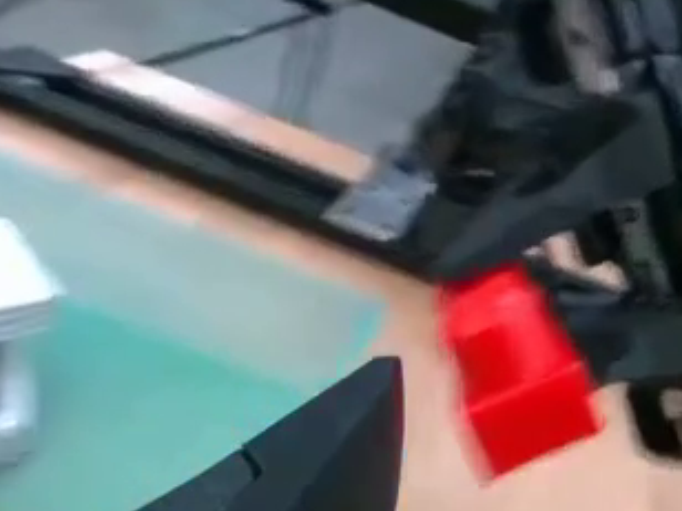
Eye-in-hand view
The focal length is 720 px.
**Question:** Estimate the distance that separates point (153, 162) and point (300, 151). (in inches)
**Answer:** 5.2 inches

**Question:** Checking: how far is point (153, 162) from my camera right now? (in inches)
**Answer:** 21.7 inches

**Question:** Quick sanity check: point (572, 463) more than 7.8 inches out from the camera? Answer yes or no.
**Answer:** Yes

